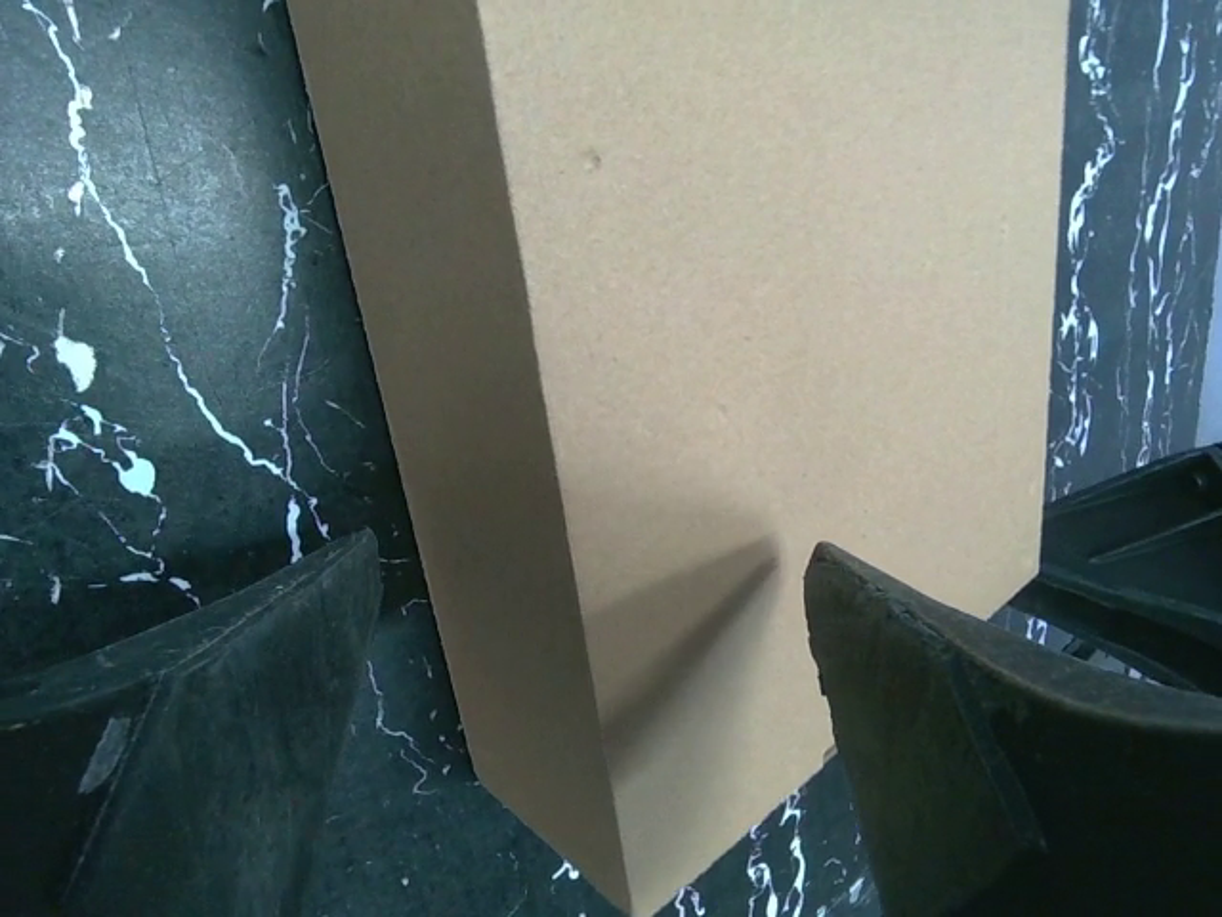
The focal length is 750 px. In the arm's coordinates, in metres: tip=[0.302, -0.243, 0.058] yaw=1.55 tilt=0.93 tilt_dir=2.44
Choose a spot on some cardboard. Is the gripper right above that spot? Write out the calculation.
Cardboard: pixel (701, 266)
Going straight down, the gripper lands at: (588, 558)
Error right in the image ≈ 0.009 m
Error up in the image ≈ 0.055 m
Image right, in the arm's axes = (cos(yaw), sin(yaw)) = (cos(1.55), sin(1.55)) = (0.021, 1.000)
Image up, in the arm's axes = (-sin(yaw), cos(yaw)) = (-1.000, 0.021)
Move = error right · image right + error up · image up = 0.009 · (0.021, 1.000) + 0.055 · (-1.000, 0.021) = (-0.055, 0.010) m
Goal = tip + move = (0.302, -0.243) + (-0.055, 0.010) = (0.247, -0.233) m
Length of the move = √((-0.055)² + 0.010²) = 0.056 m
Lined up (within 0.02 m)? 0.056 ≥ 0.02, so no
